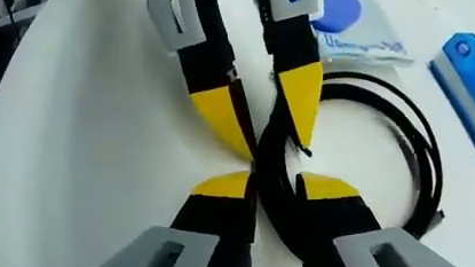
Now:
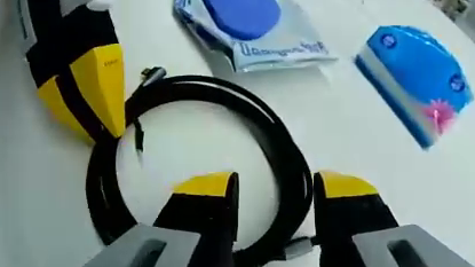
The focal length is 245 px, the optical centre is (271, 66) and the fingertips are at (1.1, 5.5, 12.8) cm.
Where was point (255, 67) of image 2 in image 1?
[339, 58]
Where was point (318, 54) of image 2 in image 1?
[397, 54]
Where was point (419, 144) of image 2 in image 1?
out of view
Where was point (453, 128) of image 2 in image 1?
out of view
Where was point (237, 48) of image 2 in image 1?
[321, 39]
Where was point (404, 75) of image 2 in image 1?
out of view
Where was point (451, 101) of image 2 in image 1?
out of view
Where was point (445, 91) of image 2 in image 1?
out of view
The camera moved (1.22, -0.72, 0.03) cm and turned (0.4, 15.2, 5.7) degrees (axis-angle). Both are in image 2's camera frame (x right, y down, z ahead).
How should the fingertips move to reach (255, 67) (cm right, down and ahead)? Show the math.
In image 1: (339, 58)
Lens distortion: small
Without the rotation = (339, 58) rotated by (-0.4, -15.2, -5.7) degrees = (271, 57)
Disparity in x = 271 - 255 = 16 px
Pixels from centre = 271 - 271 = 0 px
Depth = (focal length * move right - pixels from centre * move ahead) / disparity = (245 * 1.22 - 0 * 0.03) / 16 = (298.9 - 0) / 16 = 298.9 / 16 = 18.7 cm
Right of the camera = (x - centre x) * depth / focal length = (255 - 271) * 18.7 / 245 = -1.2 cm
Down from the camera = (y - centre y) * depth / focal length = (67 - 66) * 18.7 / 245 = 0.1 cm
From the fingertips = (right, down, depth) - fingertips = (-1.2, 0.1, 18.7) - (1.1, 5.5, 12.8) = (-2.3, -5.4, 5.9) cm
Between the fingers? no
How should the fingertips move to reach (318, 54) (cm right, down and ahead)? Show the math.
In image 1: (397, 54)
Lens distortion: too large to triangulate
Depth by eye ≈ 21.6 cm
Right of the camera = (x - centre x) * depth / focal length = (318 - 271) * 21.6 / 245 = 4.1 cm
Down from the camera = (y - centre y) * depth / focal length = (54 - 66) * 21.6 / 245 = -1.1 cm
From the fingertips = (right, down, depth) - fingertips = (4.1, -1.1, 21.6) - (1.1, 5.5, 12.8) = (3.0, -6.6, 8.8) cm
Between the fingers? no
